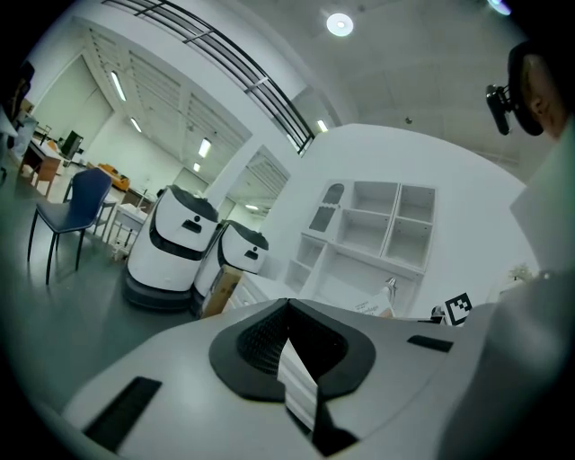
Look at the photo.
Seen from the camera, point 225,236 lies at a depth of 1.3m.
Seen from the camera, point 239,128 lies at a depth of 1.7m.
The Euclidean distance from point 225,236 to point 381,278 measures 1.4m.
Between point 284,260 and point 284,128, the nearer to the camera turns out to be point 284,260.
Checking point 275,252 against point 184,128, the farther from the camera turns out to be point 184,128.
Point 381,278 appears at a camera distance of 0.9m.
